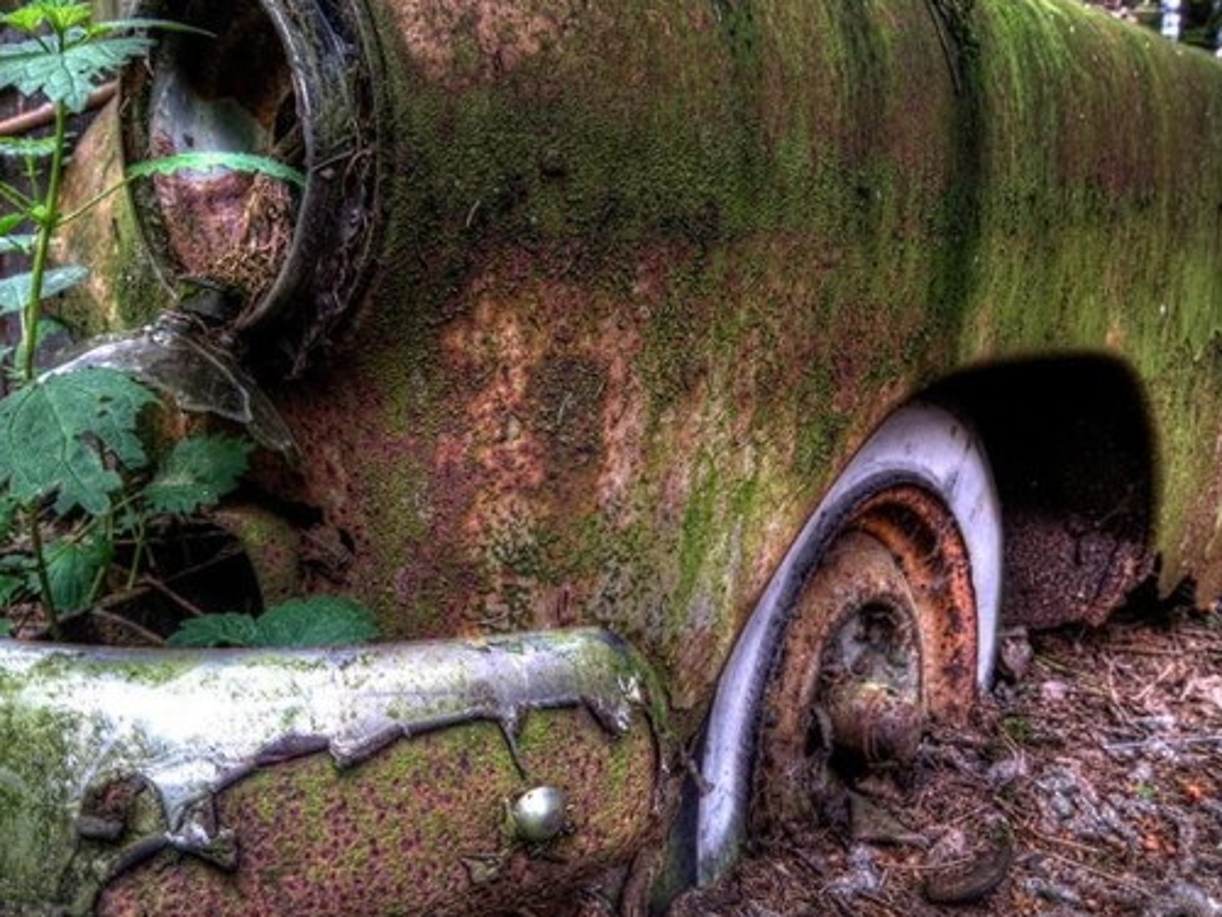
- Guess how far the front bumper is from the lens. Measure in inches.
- 32.5in.
